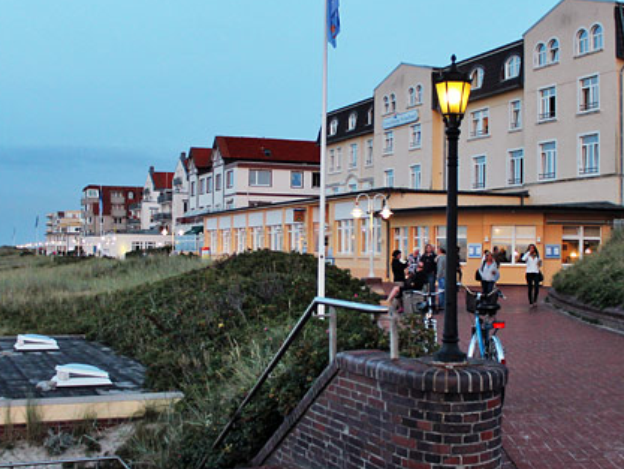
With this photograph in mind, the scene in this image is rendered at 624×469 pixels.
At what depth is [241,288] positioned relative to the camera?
19428mm

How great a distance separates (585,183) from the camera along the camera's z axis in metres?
38.1

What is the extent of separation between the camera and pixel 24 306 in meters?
26.7

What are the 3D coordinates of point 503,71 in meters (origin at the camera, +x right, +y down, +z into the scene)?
(10.84, -9.22, 44.24)

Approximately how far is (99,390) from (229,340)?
316cm

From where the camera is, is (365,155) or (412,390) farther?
(365,155)

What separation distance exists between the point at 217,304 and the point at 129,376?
349cm

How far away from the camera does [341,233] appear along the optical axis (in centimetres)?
4245

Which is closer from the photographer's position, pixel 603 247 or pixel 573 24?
pixel 603 247

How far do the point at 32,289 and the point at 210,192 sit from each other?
165 ft

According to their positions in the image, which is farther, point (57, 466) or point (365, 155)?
point (365, 155)

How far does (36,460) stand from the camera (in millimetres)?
10844

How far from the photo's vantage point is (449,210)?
20.5 feet

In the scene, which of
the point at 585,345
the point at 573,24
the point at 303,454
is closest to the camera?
the point at 303,454

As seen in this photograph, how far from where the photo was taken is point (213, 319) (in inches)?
699

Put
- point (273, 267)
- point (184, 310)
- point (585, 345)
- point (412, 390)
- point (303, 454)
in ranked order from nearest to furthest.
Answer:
point (412, 390), point (303, 454), point (585, 345), point (184, 310), point (273, 267)

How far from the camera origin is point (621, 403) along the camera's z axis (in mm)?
9045

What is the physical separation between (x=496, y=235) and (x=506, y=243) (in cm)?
57

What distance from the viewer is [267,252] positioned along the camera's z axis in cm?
2504

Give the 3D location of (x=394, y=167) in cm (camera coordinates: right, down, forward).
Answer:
(553, -451, 5257)

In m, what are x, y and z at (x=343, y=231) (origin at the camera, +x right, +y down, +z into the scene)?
(1.70, -0.16, 42.35)

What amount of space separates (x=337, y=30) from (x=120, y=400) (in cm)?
758

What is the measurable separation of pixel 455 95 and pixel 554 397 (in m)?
4.54
